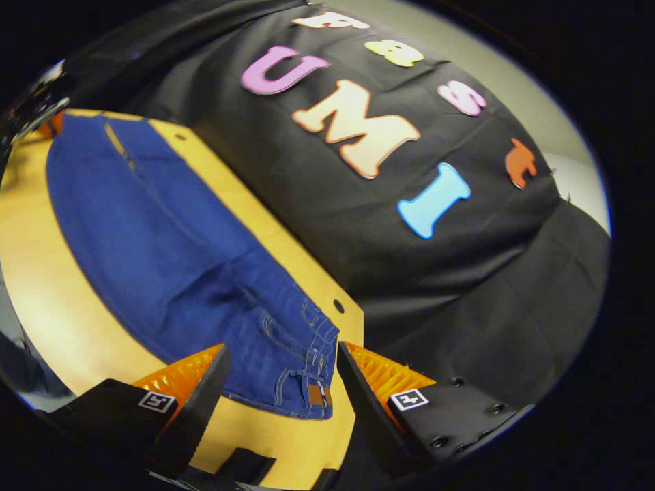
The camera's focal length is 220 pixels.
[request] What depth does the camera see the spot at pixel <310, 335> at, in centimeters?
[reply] 43.2 cm
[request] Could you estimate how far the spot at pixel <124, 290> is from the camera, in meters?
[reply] 0.175 m
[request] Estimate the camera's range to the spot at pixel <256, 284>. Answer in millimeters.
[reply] 410 mm
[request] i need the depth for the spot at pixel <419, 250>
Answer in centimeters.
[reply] 71.2 cm
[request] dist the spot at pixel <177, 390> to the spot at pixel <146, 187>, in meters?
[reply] 0.422 m
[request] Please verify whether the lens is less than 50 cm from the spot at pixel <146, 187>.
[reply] yes
